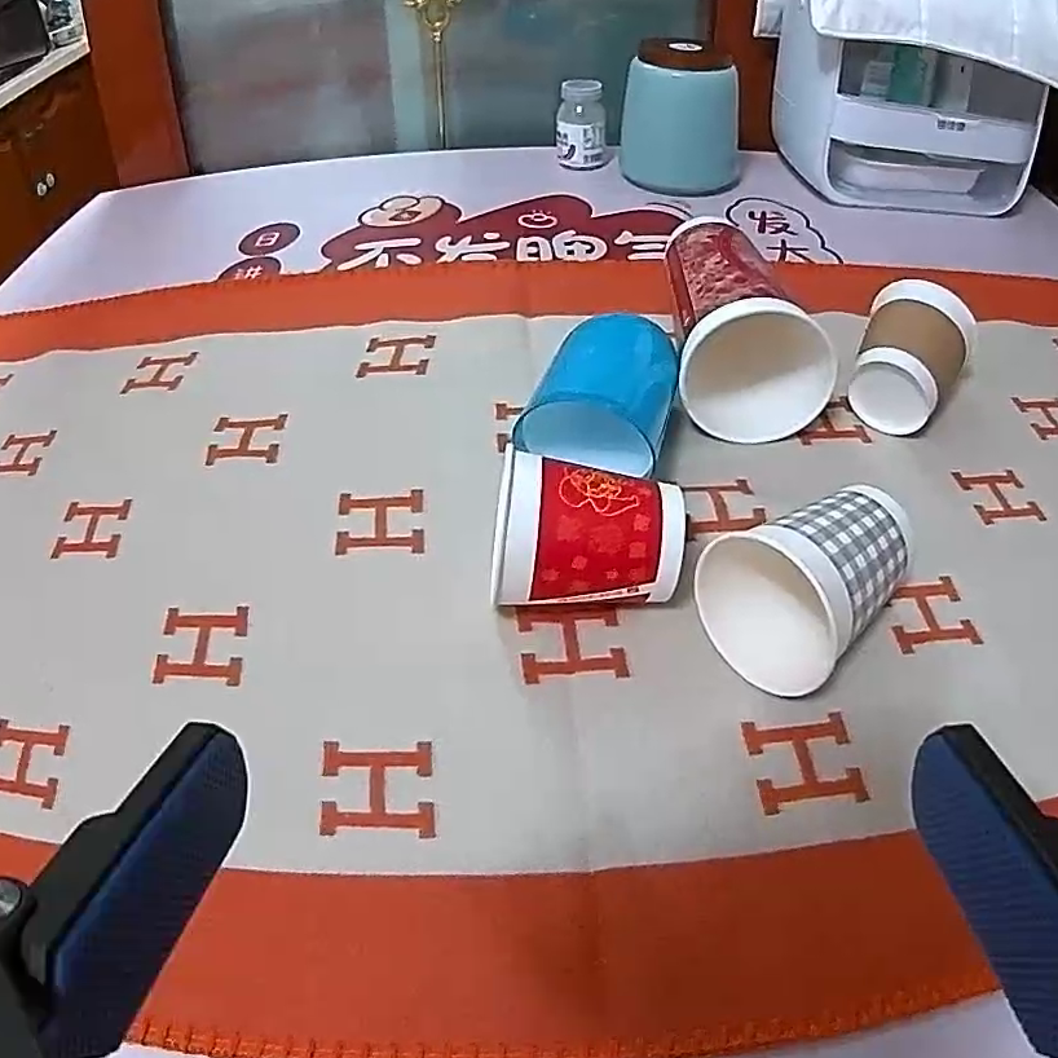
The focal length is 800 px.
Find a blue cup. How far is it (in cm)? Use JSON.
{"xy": [600, 404], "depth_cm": 37.3}
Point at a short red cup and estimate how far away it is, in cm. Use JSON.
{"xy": [578, 537], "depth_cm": 32.2}
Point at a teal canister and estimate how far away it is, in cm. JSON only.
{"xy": [679, 123], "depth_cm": 64.9}
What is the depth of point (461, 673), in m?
0.34
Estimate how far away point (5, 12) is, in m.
1.39
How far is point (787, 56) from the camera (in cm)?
67.2
